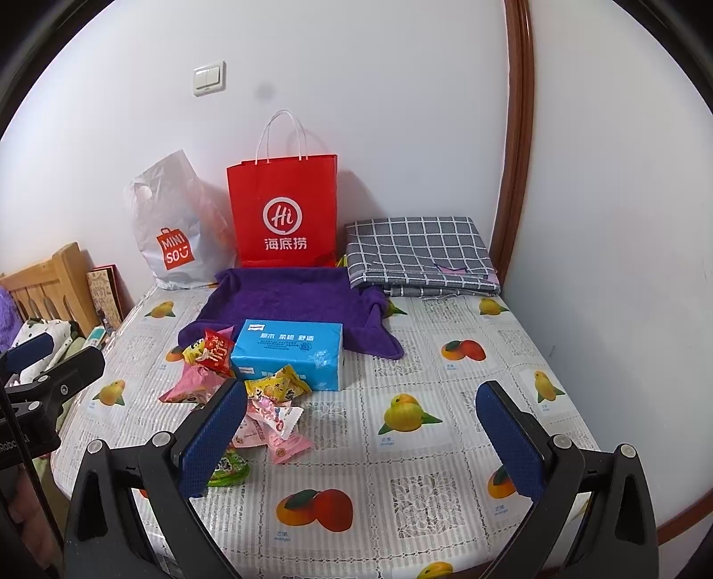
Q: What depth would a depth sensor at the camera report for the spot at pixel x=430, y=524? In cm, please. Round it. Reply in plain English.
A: The spot at pixel x=430, y=524 sits about 22 centimeters away.
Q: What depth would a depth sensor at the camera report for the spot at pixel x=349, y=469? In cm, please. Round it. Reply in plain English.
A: The spot at pixel x=349, y=469 sits about 28 centimeters away.
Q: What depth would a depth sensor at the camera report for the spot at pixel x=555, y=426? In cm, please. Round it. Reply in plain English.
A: The spot at pixel x=555, y=426 sits about 30 centimeters away.
